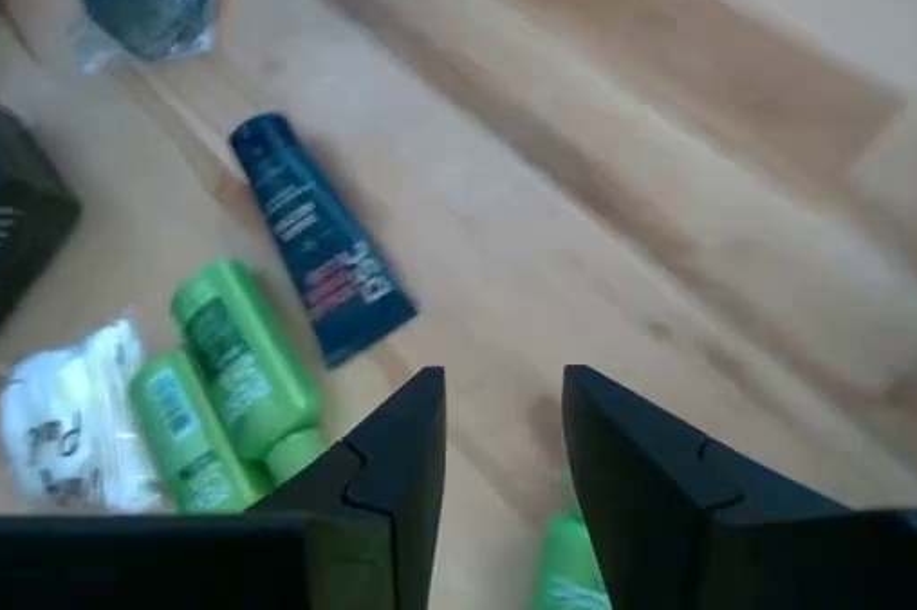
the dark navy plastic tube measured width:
33 mm
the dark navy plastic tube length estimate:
104 mm
